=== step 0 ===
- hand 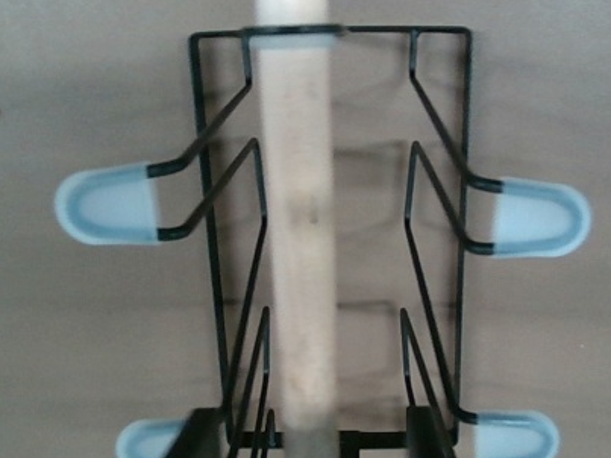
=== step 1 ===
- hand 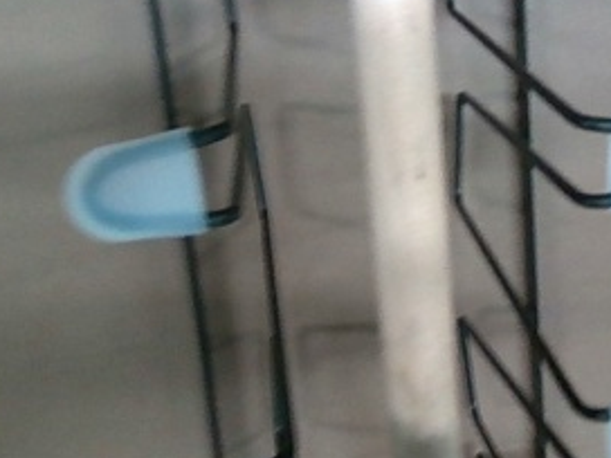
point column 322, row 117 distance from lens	33cm
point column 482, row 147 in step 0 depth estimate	28cm
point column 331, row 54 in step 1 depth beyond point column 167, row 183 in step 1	10cm
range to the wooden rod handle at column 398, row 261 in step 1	19cm
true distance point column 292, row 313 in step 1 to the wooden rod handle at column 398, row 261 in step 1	16cm
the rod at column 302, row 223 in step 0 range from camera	12cm
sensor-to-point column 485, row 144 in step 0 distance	28cm
